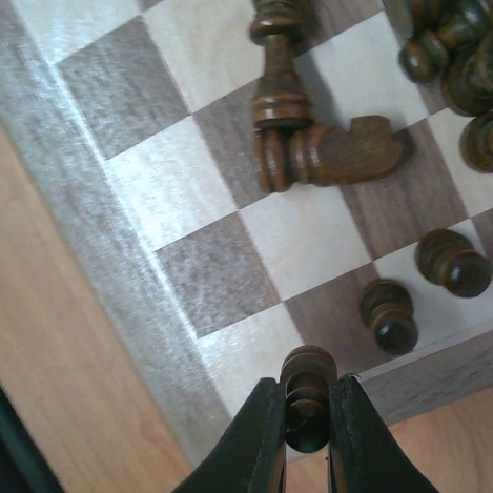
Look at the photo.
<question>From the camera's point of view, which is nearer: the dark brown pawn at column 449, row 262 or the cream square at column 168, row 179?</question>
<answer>The dark brown pawn sits closer.</answer>
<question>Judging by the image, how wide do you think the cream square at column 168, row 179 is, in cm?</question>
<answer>Around 2.9 centimetres across.</answer>
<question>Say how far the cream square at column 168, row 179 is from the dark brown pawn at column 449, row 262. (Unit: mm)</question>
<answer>Approximately 82 millimetres.</answer>
